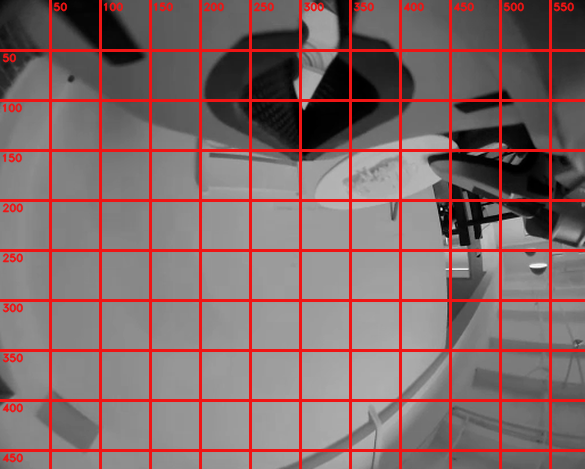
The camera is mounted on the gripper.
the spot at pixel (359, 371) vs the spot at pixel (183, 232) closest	the spot at pixel (183, 232)
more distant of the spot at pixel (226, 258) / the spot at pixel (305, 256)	the spot at pixel (305, 256)
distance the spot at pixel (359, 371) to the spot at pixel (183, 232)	35.1 inches
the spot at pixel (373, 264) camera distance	28.9 inches
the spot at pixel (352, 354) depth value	24.1 inches
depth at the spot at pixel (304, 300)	22.4 inches
